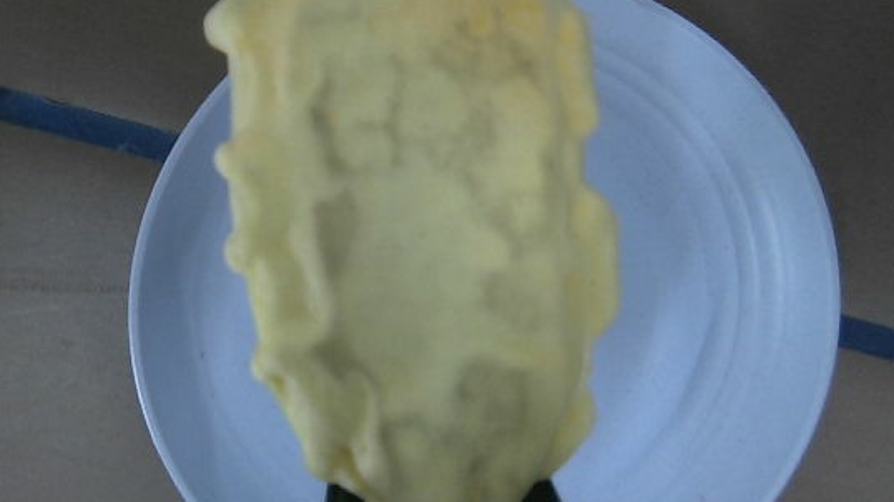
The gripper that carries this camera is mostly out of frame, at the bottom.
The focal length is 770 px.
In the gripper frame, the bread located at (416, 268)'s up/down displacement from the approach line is 0.05 meters up.
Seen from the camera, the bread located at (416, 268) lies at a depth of 0.12 meters.
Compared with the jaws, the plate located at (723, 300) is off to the right.
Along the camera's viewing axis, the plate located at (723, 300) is 0.24 meters out.
